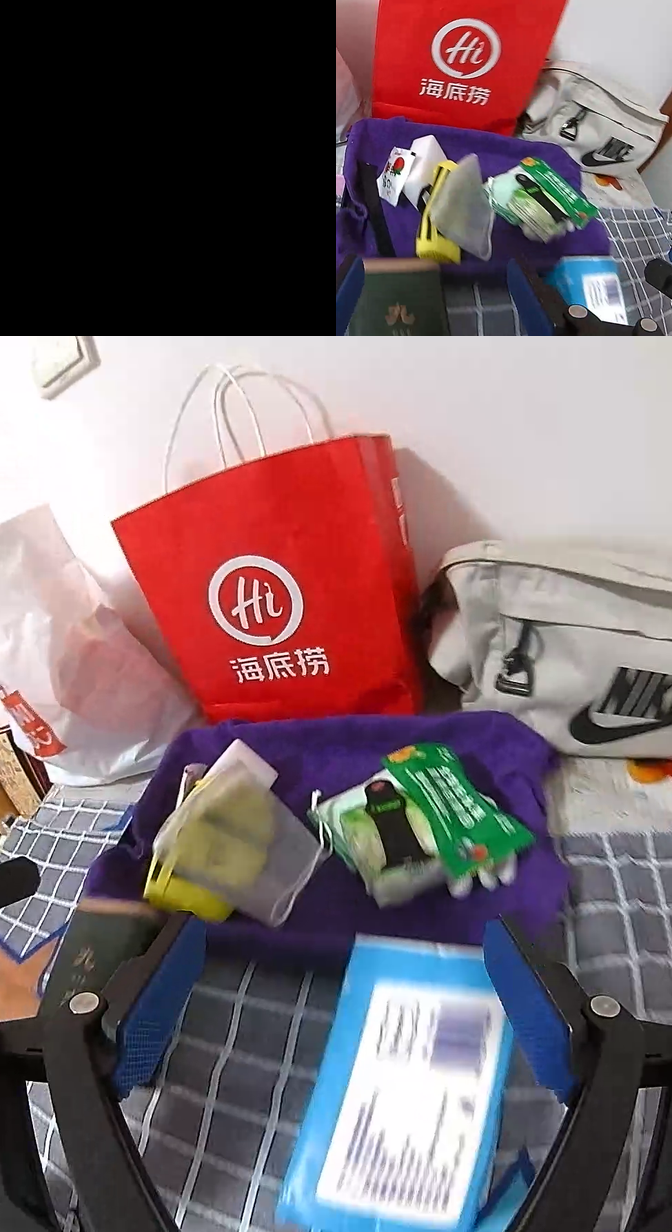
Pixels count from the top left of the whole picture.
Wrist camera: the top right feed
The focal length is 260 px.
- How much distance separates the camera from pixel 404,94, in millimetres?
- I'd estimate 335 millimetres.
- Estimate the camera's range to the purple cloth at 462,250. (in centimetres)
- I'd say 26.6 centimetres.
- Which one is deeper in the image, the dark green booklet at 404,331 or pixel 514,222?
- Pixel 514,222 is deeper.
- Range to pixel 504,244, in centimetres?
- Maybe 31.6 centimetres.
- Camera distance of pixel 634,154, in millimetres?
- Maybe 508 millimetres.
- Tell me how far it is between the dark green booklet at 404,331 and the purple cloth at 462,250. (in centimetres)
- I'd say 11.9 centimetres.
